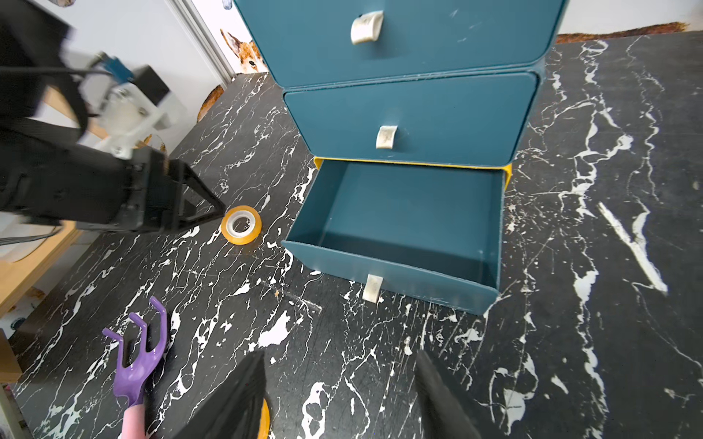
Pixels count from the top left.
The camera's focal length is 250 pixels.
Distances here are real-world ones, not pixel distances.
**Length of the straight line joining the spot at (509, 269) and the spot at (578, 18)?**
around 15.0 inches

**Length of the straight line joining the spot at (249, 294) and the spot at (267, 196)?**
around 5.7 inches

**Length of the straight line joining the spot at (558, 146) and the spot at (324, 392)?**
around 13.6 inches

**Estimate depth: the spot at (578, 18).**
around 13.8 inches

**Looking at this photo, what's the depth of the spot at (324, 392)?**
around 8.8 inches

